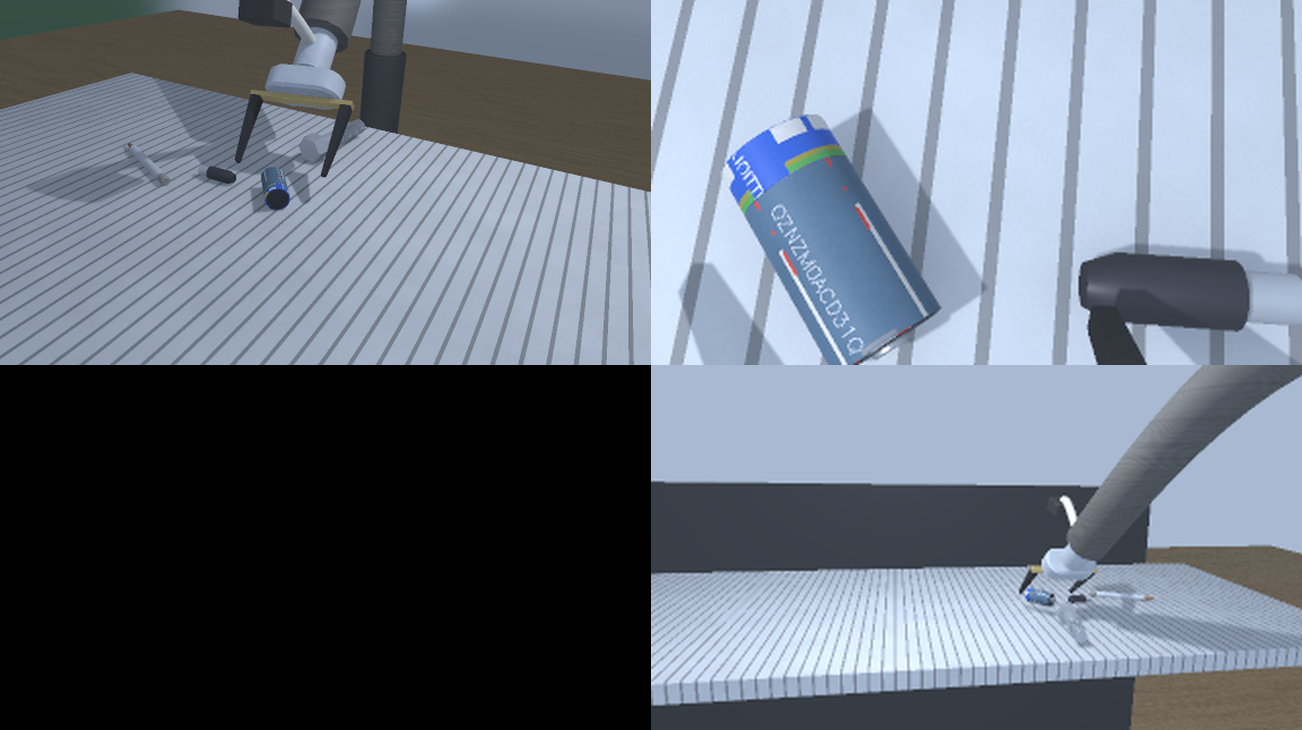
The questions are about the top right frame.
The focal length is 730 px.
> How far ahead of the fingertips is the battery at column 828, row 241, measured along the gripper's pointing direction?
About 0.011 m.
